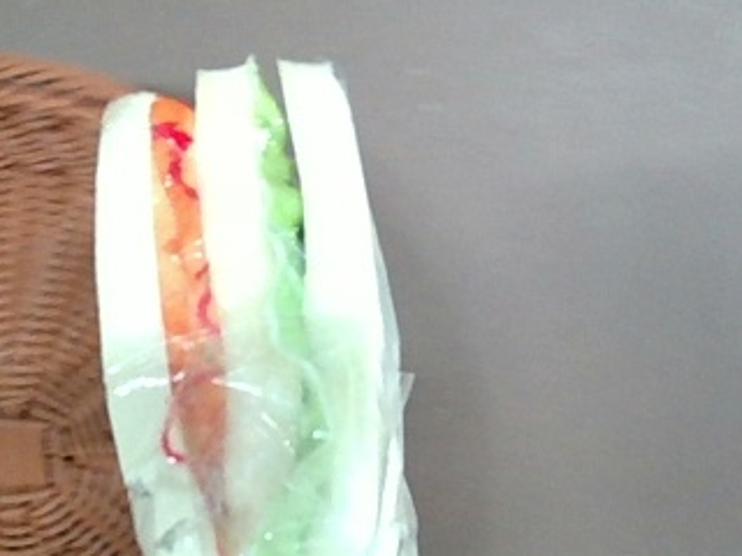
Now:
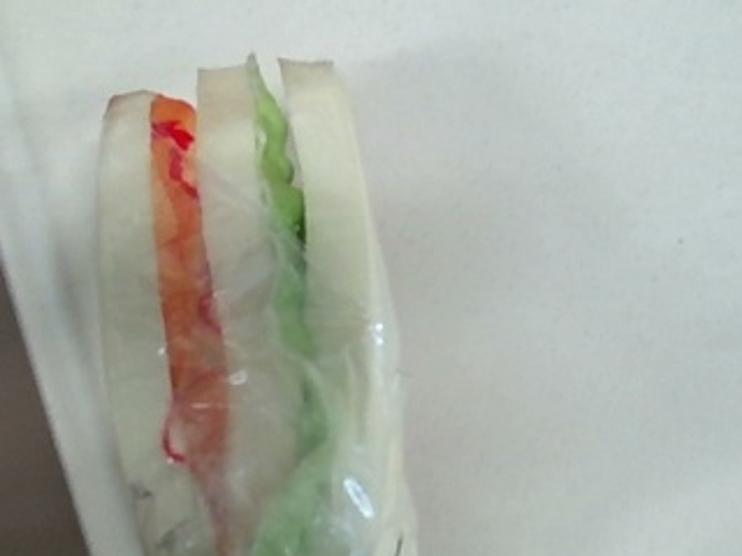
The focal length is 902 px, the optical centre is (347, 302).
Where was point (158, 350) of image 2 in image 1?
moved
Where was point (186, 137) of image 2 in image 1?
moved
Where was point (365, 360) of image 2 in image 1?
moved
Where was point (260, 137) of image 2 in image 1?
moved
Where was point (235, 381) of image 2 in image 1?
moved
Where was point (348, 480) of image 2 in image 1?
moved
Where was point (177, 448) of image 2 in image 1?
moved
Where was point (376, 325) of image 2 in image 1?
moved
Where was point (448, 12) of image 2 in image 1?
out of view
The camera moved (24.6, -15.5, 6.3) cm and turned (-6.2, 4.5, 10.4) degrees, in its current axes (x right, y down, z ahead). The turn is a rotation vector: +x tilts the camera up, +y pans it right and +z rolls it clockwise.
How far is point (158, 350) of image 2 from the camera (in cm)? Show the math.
In image 1: it moved, so can't triangulate
Depth ≈ 13.8 cm
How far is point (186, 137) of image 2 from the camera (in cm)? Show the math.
In image 1: it moved, so can't triangulate
Depth ≈ 16.0 cm
